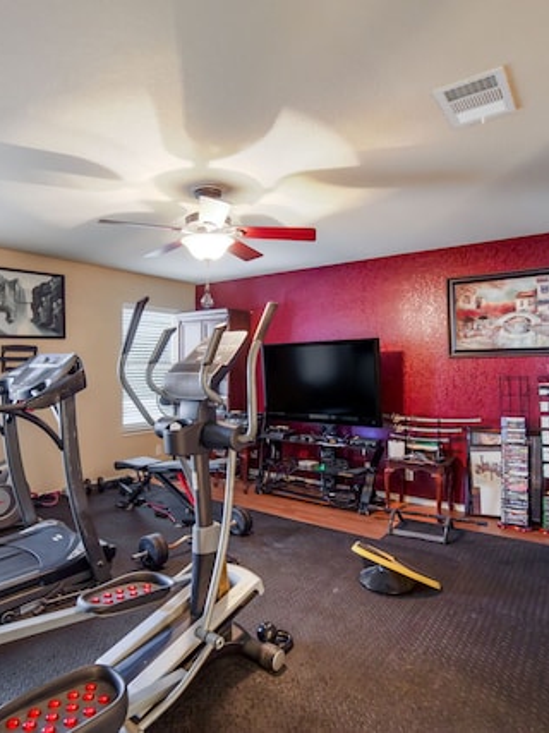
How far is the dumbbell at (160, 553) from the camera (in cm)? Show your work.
Edges: (185, 534), (150, 570)
Actual size ≈ 33.0 cm
Apparent size = sqrt((185 - 150)^2 + (570 - 534)^2) = 50 px
Focal length ≈ 460 px
Depth = focal length * actual size / apparent size = 460 * 33.0 / 50 = 303.6 cm
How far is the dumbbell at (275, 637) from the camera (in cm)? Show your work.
Edges: (256, 628), (294, 645)
Actual size ≈ 19.7 cm
Apparent size = sqrt((294 - 256)^2 + (645 - 628)^2) = 42 px
Depth = focal length * actual size / apparent size = 460 * 19.7 / 42 = 215.8 cm
